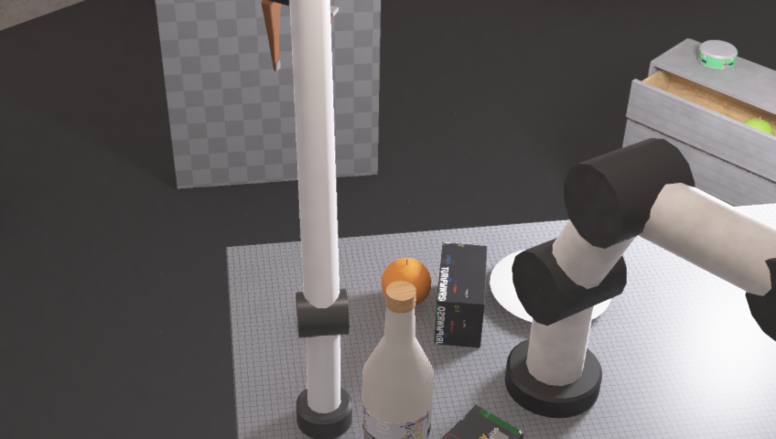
Q: Tell me the width of the box @ (460, 295) in the real world.
(A) 0.04 metres (B) 0.06 metres (C) 0.09 metres
A: (B) 0.06 metres
Q: Tell which is farther away: the box @ (460, 295) or the bottle @ (397, 375).
(A) the box (B) the bottle
A: (A) the box
Q: Tell me the actual length of the box @ (460, 295).
(A) 0.10 metres (B) 0.14 metres (C) 0.07 metres (D) 0.20 metres
A: (B) 0.14 metres
